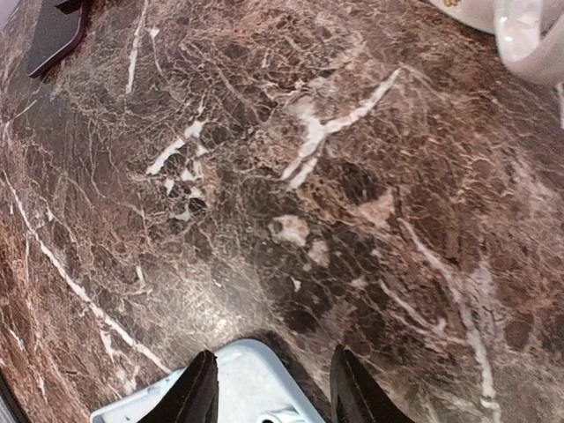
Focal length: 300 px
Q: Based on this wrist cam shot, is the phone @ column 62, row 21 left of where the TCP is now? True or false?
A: true
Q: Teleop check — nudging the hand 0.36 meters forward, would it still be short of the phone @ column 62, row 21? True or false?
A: false
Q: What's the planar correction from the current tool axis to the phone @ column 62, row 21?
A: left: 0.181 meters / up: 0.157 meters
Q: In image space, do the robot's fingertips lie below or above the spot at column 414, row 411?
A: above
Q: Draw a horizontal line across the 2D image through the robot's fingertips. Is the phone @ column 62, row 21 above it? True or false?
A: true
